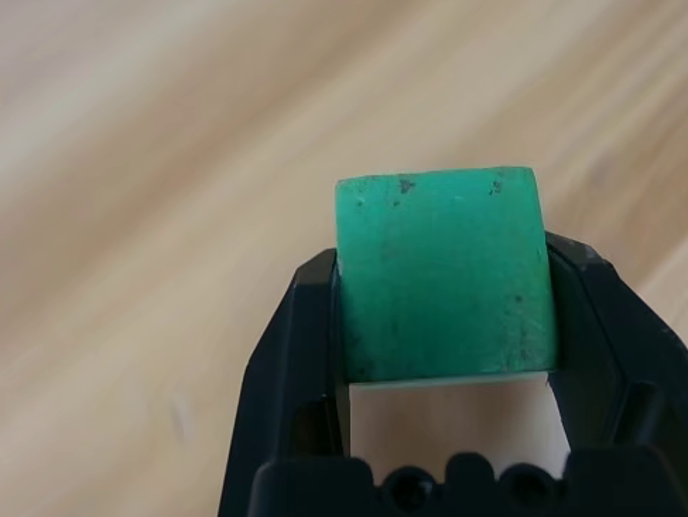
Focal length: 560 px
**Estimate depth: the green block seen at (444, 276). In millimetres, please. Number only.**
103

**Between the spot at pixel (297, 428) and the spot at pixel (78, 206), what's closest to the camera?**
spot at pixel (297, 428)

**Guess how far the spot at pixel (503, 134) is from the lens. In millimetres, please. Number only.**
191

**Am I right that the spot at pixel (51, 64) is closer to the camera than the spot at pixel (570, 45), or not? True or false?**
False

**distance camera the spot at pixel (245, 349)
In millimetres, please. Number only.**
181

**Distance from the spot at pixel (78, 206) to the green block seen at (444, 276)? In millimetres, please. Number only.**
164

**What is the depth value of the spot at pixel (575, 144)? In millimetres, please. Number only.**
184

**Say how far the spot at pixel (297, 428) is from the spot at pixel (575, 144). In millimetres, please. Number only.**
149

